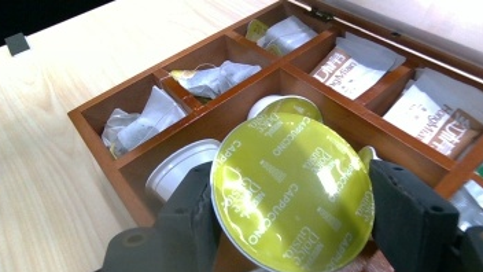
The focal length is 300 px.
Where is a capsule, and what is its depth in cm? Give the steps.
Location: (291, 191)
Edges: (210, 195), (372, 195)
Apparent size = 372 − 210 = 162 px
Physical size ≈ 4.7 cm
Distance from the camera = focal length × physical size / apparent size = 300 × 4.7 / 162 = 8.7 cm
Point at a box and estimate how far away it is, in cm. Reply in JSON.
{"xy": [103, 129], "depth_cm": 20.5}
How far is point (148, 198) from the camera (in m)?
0.173
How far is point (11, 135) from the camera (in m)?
0.261
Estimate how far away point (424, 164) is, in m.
0.149
